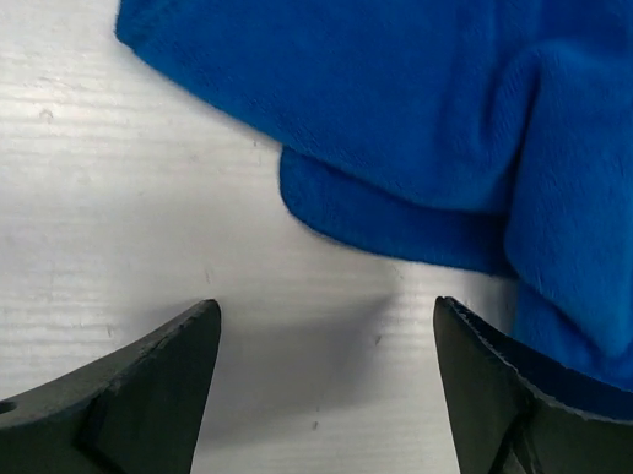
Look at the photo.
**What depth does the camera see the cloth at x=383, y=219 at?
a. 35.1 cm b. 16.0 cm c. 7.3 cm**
b

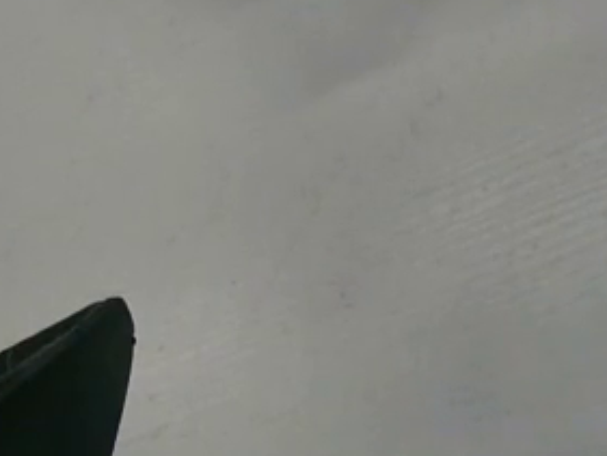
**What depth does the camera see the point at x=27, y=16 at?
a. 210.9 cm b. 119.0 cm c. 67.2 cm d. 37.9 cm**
d

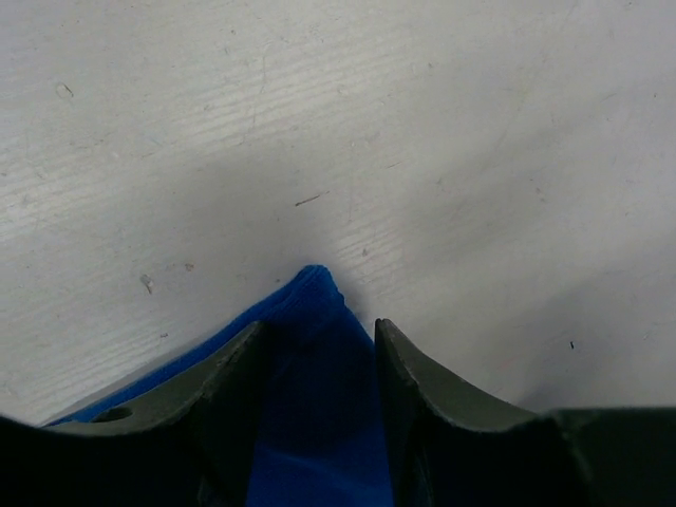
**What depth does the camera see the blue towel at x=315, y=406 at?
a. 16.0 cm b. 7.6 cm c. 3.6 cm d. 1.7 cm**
a

